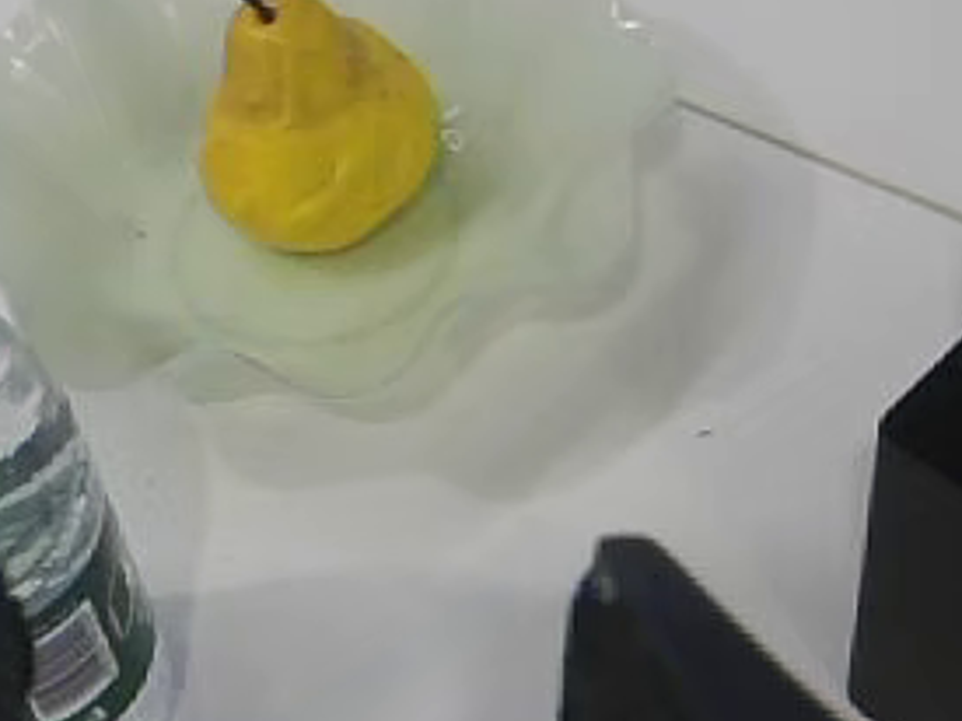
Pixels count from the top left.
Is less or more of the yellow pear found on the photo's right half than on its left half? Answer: Less.
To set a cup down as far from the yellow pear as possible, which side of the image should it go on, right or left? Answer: Right.
